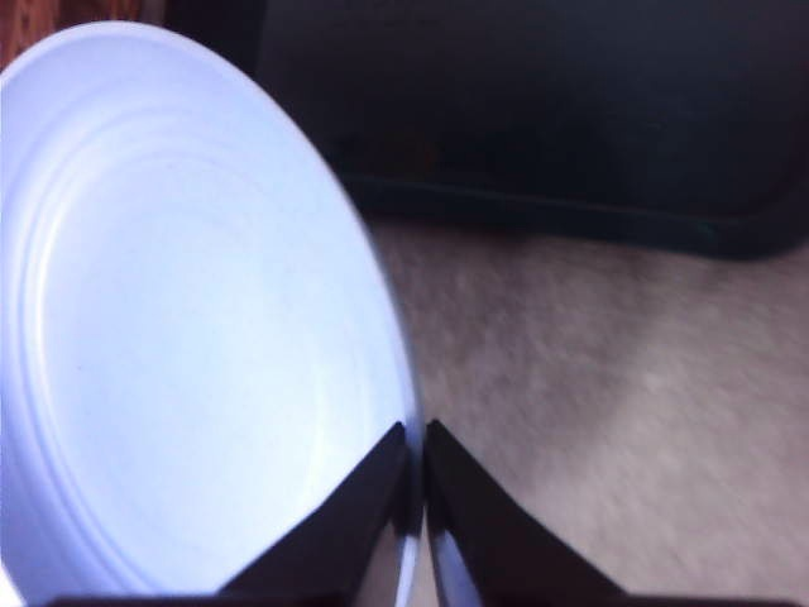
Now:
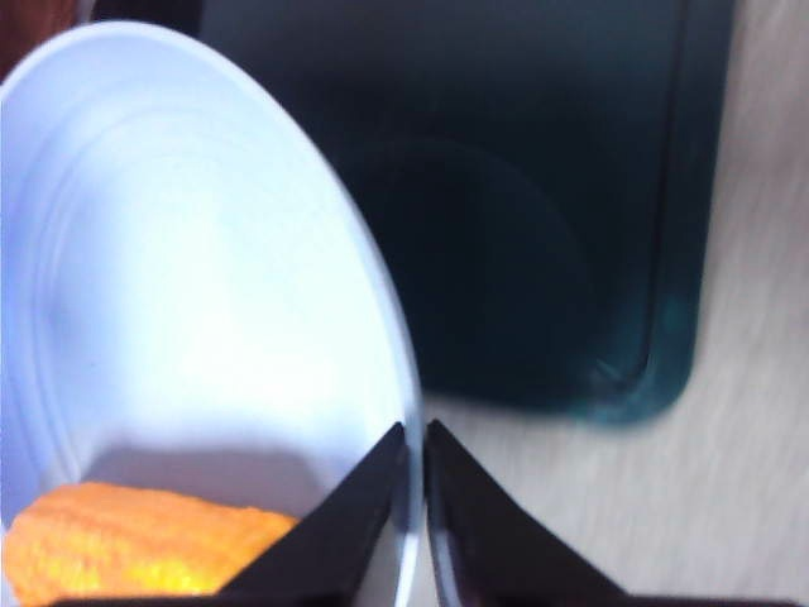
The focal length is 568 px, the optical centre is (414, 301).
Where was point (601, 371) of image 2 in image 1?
[737, 197]
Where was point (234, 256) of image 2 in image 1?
out of view
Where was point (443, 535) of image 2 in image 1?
on the gripper
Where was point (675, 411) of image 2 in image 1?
out of view
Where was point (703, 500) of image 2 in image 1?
out of view
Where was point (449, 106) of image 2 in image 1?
out of view
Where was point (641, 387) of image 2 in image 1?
[786, 215]
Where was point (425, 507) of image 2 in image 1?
on the gripper
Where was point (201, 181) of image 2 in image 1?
out of view
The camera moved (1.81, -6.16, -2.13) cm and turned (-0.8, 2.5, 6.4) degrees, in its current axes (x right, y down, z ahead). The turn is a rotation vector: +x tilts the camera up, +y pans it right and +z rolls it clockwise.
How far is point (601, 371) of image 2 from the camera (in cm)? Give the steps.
Match in image 1: (737, 197)
Lens distortion: small
Without the rotation = (737, 197) rotated by (0.8, -2.5, -6.4) degrees = (692, 158)
Shift in y = 158 − 371 = -213 px
Pixels from centre = 158 − 301 = -143 px
Depth = (focal length × move down − pixels from centre × move ahead) / shift = (568 × (-6.16) − (-143) × (-2.13)) / (-213) = (-3498.88 − 304.59) / (-213) = -3803.47 / (-213) = 17.9 cm
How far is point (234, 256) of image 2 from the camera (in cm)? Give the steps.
Match in image 1: out of view, so can't triangulate
Depth ≈ 14.9 cm
